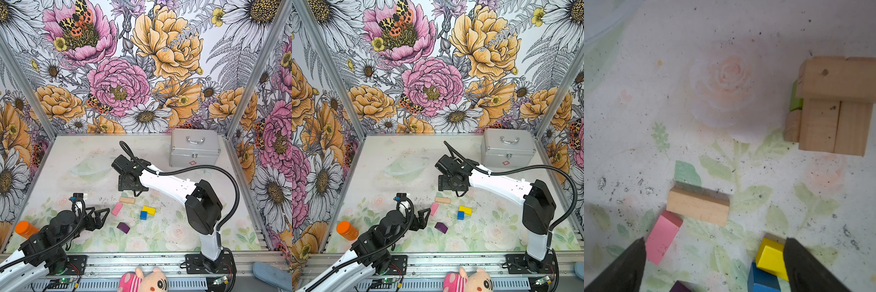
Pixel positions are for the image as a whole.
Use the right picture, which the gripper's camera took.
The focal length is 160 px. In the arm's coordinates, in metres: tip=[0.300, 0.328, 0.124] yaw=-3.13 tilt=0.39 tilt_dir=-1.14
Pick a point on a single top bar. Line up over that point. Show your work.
Single top bar: pixel (854, 81)
Going straight down, the gripper lands at: (728, 186)
Offset right in the picture ~ 0.099 m
Offset up in the picture ~ 0.098 m
Picture right, in the arm's axes = (cos(yaw), sin(yaw)) = (cos(-3.13), sin(-3.13)) = (-1.000, -0.012)
Picture up, in the arm's axes = (-sin(yaw), cos(yaw)) = (0.012, -1.000)
Move = offset right * picture right + offset up * picture up = 0.099 * (-1.000, -0.012) + 0.098 * (0.012, -1.000) = (-0.098, -0.099) m
Goal = tip + move = (0.300, 0.328) + (-0.098, -0.099) = (0.202, 0.229) m
Distance to move = sqrt((-0.098)**2 + (-0.099)**2) = 0.139 m
Already lined up (within 0.02 m)? 0.139 >= 0.02, so no
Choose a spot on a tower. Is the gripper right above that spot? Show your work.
Tower: pixel (840, 121)
Going straight down, the gripper lands at: (728, 186)
Offset right in the picture ~ 0.099 m
Offset up in the picture ~ 0.072 m
Picture right, in the arm's axes = (cos(yaw), sin(yaw)) = (cos(-3.13), sin(-3.13)) = (-1.000, -0.012)
Picture up, in the arm's axes = (-sin(yaw), cos(yaw)) = (0.012, -1.000)
Move = offset right * picture right + offset up * picture up = 0.099 * (-1.000, -0.012) + 0.072 * (0.012, -1.000) = (-0.098, -0.073) m
Goal = tip + move = (0.300, 0.328) + (-0.098, -0.073) = (0.202, 0.255) m
Distance to move = sqrt((-0.098)**2 + (-0.073)**2) = 0.122 m
Lined up (within 0.02 m)? 0.122 >= 0.02, so no
